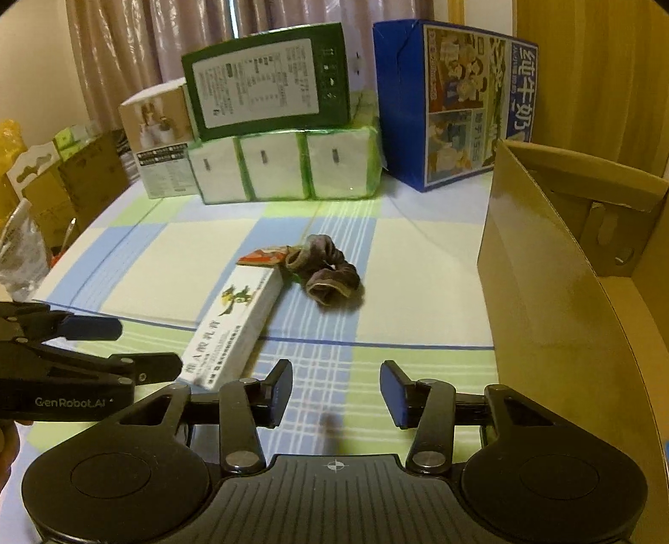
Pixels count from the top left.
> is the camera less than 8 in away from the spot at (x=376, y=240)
no
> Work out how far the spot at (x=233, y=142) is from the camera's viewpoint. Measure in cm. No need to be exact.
about 37 cm
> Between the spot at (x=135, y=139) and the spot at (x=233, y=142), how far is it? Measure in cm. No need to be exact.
about 20 cm
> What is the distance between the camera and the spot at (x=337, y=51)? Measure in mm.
about 286 mm
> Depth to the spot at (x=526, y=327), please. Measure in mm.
about 157 mm
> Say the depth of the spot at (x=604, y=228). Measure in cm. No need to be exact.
about 22 cm
